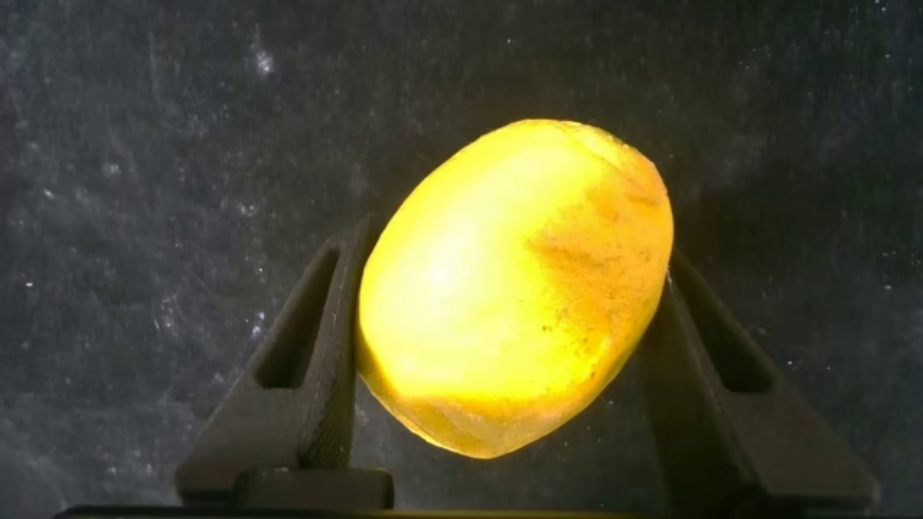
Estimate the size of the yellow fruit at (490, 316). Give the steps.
Actual span: about 7.0 cm
Edges: (416, 431), (609, 134)
Span in pixels = sqrt((609 - 416)^2 + (431 - 134)^2) = 354 px
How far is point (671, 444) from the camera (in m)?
0.091
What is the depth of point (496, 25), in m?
0.109
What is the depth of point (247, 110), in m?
0.117
